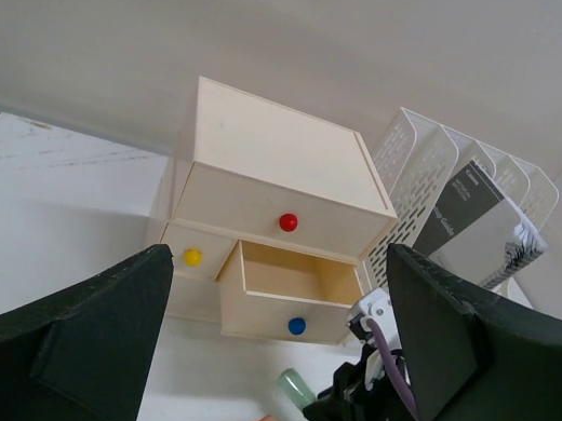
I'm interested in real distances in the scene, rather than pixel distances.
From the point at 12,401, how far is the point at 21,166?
63.1 cm

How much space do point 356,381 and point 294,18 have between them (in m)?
0.527

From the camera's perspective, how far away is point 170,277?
0.486 feet

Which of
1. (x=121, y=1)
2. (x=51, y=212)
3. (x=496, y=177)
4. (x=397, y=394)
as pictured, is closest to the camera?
(x=397, y=394)

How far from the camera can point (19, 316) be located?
8.6cm

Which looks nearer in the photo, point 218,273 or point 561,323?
point 561,323

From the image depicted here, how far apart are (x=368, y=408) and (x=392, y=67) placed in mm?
561

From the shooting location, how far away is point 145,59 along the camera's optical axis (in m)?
0.665

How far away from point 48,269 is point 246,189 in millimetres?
278

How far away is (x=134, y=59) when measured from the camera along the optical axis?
0.663 m

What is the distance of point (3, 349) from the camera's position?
0.065 metres

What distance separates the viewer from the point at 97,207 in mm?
607

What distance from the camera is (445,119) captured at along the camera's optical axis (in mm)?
806

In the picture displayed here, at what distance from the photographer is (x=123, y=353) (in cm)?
10.8

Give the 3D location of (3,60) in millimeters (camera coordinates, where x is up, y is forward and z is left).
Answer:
(226, 642, 419)

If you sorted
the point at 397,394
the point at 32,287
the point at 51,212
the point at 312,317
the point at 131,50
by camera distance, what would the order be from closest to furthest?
the point at 397,394 < the point at 312,317 < the point at 32,287 < the point at 51,212 < the point at 131,50

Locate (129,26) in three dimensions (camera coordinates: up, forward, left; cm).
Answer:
(27.4, 62.9, 22.6)

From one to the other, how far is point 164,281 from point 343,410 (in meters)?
0.314

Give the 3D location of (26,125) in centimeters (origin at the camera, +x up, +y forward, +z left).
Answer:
(13.2, 66.4, 39.7)

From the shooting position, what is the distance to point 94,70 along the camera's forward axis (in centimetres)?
66.7

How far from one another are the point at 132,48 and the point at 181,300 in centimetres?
39.9

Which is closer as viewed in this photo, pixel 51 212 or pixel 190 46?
pixel 51 212

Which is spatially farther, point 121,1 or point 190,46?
point 190,46
